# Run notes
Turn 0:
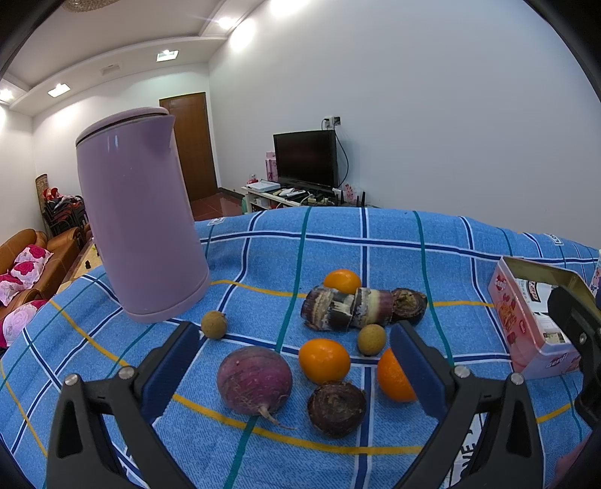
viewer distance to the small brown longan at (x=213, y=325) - 19.7 cm.
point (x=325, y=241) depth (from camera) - 28.9 cm.
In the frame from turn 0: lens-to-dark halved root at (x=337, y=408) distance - 12.1 cm.
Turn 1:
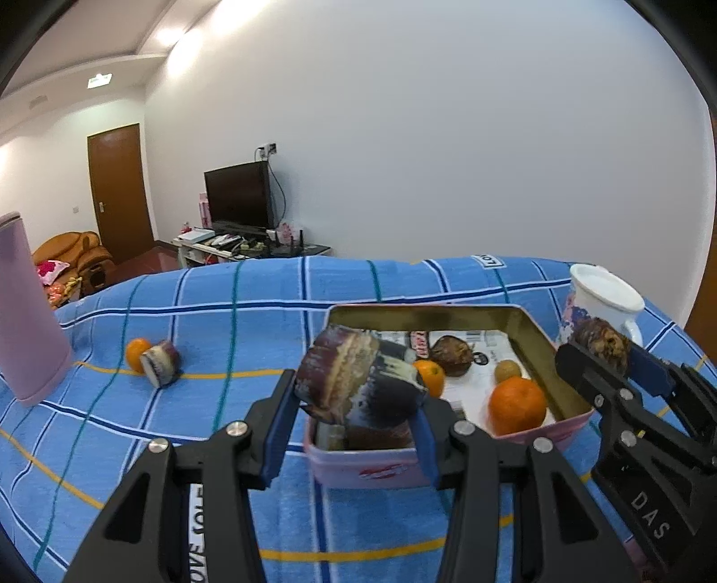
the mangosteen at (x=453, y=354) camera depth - 22.7 cm.
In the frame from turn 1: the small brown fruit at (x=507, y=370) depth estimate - 20.7 cm.
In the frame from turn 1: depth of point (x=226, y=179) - 164.8 cm.
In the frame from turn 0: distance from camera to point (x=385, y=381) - 13.5 cm.
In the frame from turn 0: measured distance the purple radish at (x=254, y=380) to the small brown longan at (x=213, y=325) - 9.3 cm.
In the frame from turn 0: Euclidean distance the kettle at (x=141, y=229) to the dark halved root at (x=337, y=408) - 22.8 cm.
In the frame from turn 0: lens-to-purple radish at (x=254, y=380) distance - 12.1 cm.
